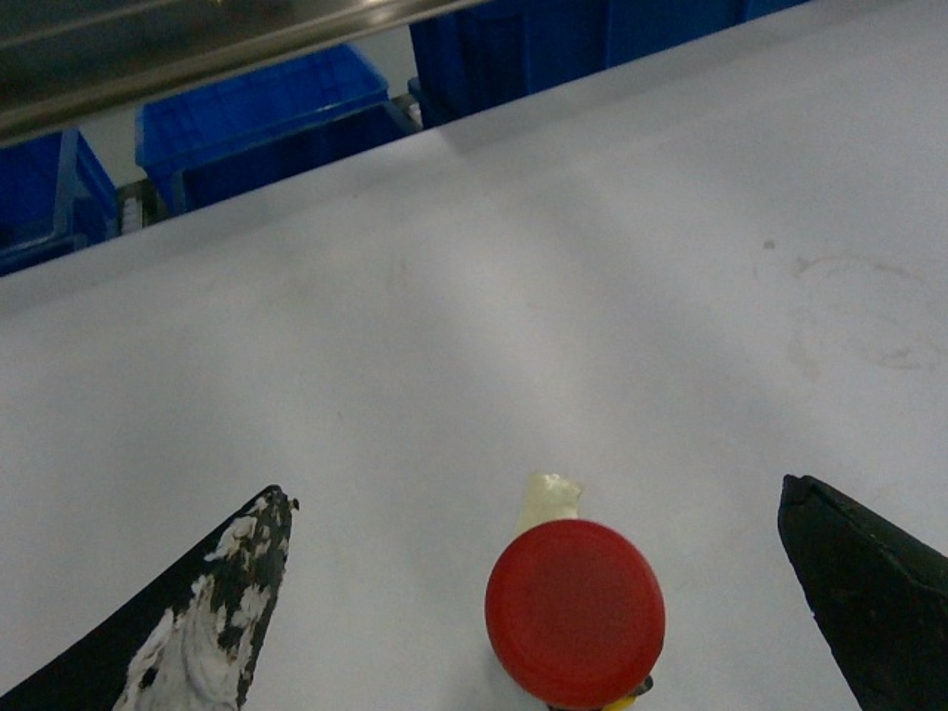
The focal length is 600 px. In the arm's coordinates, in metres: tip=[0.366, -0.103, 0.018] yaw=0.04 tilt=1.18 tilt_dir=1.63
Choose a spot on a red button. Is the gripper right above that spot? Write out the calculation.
Red button: at (573, 608)
Going straight down, the gripper lands at: (535, 563)
Offset right in the picture ≈ 0.008 m
Offset up in the picture ≈ -0.009 m
Picture right, in the arm's axes = (cos(yaw), sin(yaw)) = (cos(0.04), sin(0.04)) = (0.999, 0.040)
Picture up, in the arm's axes = (-sin(yaw), cos(yaw)) = (-0.040, 0.999)
Move = offset right · picture right + offset up · picture up = 0.008 · (0.999, 0.040) + (-0.009) · (-0.040, 0.999) = (0.008, -0.009) m
Goal = tip + move = (0.366, -0.103) + (0.008, -0.009) = (0.374, -0.112) m
Distance to move = √(0.008² + (-0.009)²) = 0.012 m
Lined up (within 0.02 m)? 0.012 < 0.02, so yes
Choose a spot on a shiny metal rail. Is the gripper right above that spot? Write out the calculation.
Shiny metal rail: at (77, 58)
Going straight down, the gripper lands at: (535, 563)
Offset right in the picture ≈ -0.158 m
Offset up in the picture ≈ 0.191 m
Picture right, in the arm's axes = (cos(yaw), sin(yaw)) = (cos(0.04), sin(0.04)) = (0.999, 0.040)
Picture up, in the arm's axes = (-sin(yaw), cos(yaw)) = (-0.040, 0.999)
Move = offset right · picture right + offset up · picture up = -0.158 · (0.999, 0.040) + 0.191 · (-0.040, 0.999) = (-0.165, 0.184) m
Goal = tip + move = (0.366, -0.103) + (-0.165, 0.184) = (0.201, 0.081) m
Distance to move = √((-0.165)² + 0.184²) = 0.247 m
Lined up (within 0.02 m)? 0.247 ≥ 0.02, so no
